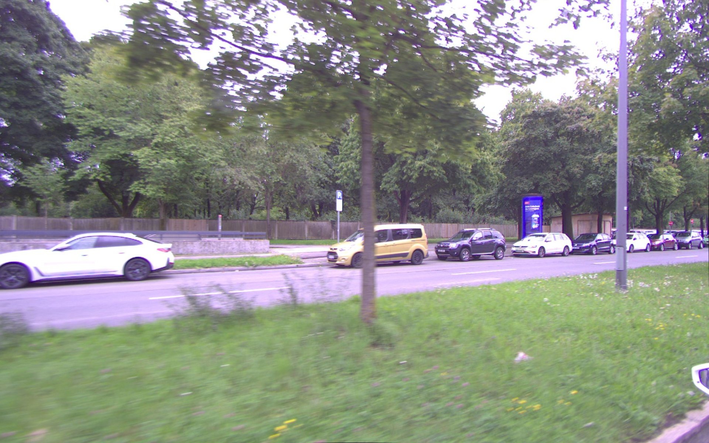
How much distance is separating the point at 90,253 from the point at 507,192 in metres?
32.3

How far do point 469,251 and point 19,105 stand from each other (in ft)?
100

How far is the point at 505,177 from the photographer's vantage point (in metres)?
31.3

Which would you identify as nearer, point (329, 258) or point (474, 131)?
point (474, 131)

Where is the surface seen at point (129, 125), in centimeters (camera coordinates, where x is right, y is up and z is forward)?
(-1371, 570, 2193)

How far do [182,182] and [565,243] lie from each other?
26.1 meters

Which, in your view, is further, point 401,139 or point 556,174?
point 556,174

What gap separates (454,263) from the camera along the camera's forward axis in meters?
14.8

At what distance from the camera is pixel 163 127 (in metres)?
22.3

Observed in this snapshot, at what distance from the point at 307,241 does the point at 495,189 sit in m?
19.3

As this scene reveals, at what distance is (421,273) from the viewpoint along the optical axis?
37.8 ft

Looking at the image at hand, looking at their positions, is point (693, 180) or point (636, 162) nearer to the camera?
point (636, 162)

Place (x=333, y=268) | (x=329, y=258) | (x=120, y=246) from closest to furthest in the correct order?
(x=120, y=246), (x=333, y=268), (x=329, y=258)

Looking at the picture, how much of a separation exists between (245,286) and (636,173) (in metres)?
30.1

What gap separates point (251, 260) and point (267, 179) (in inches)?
546

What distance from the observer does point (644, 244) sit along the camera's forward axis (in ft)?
95.1

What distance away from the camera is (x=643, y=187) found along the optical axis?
93.7 feet

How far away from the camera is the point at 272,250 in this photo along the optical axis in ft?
60.7

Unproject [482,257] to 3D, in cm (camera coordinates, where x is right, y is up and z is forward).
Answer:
(663, -168, 1923)

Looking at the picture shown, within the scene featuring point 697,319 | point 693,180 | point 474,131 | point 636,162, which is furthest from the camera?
point 693,180

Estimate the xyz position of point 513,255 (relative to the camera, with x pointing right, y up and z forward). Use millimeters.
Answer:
(8713, -1694, 20261)

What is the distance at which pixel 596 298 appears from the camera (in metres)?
6.28

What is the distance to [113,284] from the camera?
9.34m
